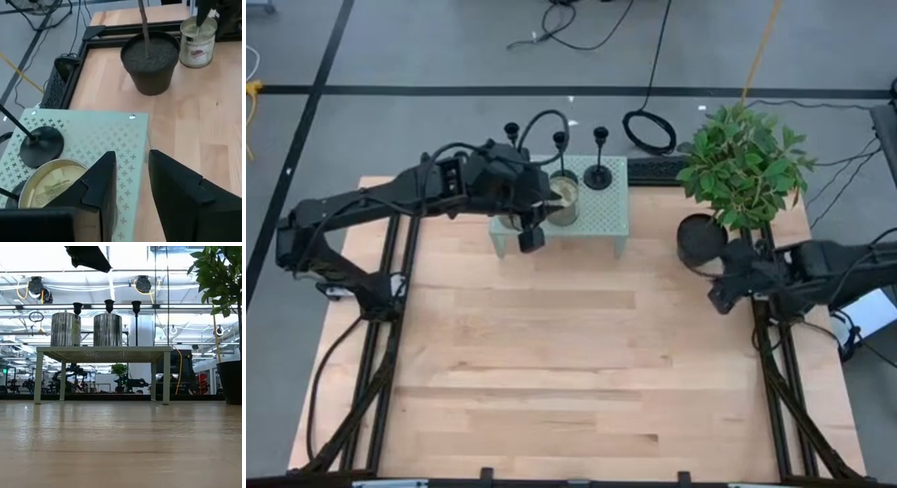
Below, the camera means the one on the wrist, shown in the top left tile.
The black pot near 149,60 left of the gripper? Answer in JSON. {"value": false}
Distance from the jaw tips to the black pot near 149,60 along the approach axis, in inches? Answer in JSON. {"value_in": 14.5}
